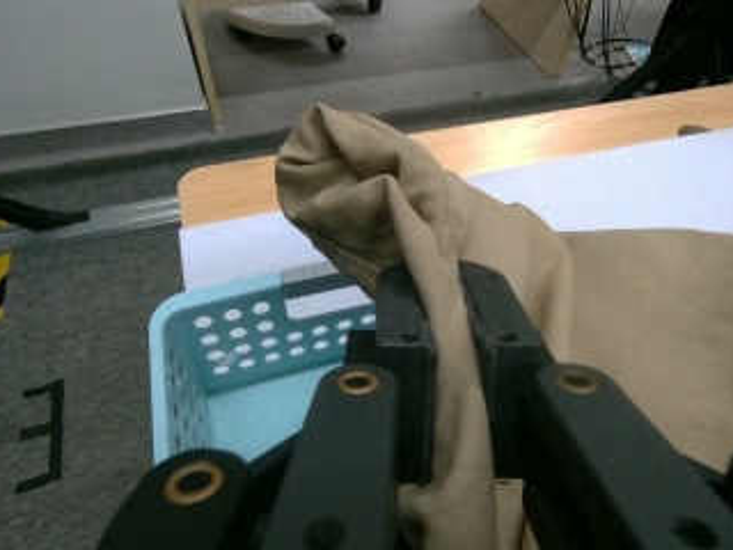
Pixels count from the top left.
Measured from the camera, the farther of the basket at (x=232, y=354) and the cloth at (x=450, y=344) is the basket.
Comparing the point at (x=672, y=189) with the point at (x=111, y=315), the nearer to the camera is the point at (x=672, y=189).
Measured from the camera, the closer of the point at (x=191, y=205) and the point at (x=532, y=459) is the point at (x=532, y=459).
